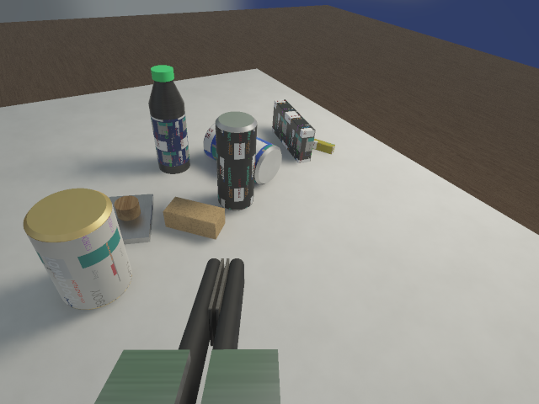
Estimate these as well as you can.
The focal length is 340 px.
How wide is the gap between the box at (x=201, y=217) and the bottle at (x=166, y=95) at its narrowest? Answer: 3.7 inches
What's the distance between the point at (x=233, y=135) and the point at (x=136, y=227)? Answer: 7.0 inches
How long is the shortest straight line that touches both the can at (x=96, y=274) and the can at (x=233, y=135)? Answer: 5.9 inches
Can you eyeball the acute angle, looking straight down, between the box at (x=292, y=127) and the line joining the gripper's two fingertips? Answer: 69 degrees
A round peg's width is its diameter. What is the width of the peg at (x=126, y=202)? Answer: 1.2 inches
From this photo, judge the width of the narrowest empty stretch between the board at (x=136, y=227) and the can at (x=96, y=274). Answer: 0.8 inches
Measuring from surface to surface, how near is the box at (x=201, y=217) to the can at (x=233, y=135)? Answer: 1.0 inches
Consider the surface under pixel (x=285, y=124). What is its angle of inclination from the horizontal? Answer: 90 degrees
